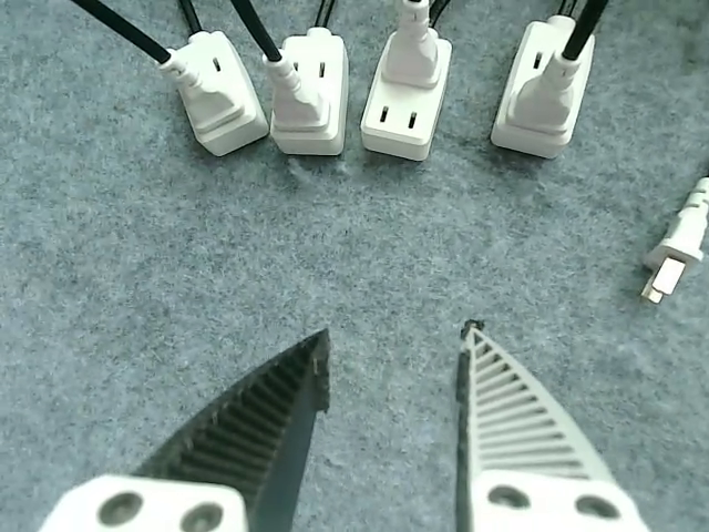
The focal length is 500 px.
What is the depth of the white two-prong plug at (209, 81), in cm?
21.8
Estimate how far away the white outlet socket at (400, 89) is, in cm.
20.4
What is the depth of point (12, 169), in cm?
25.3
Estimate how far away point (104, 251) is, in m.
0.24
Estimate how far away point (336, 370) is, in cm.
21.6
